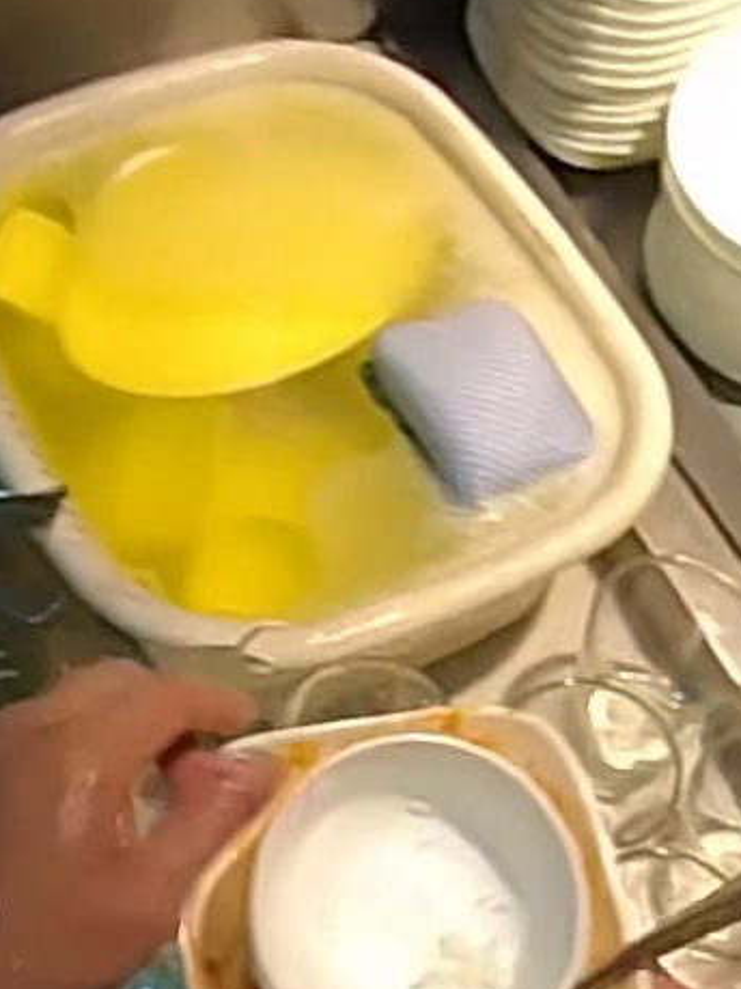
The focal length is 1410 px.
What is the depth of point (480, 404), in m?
0.62
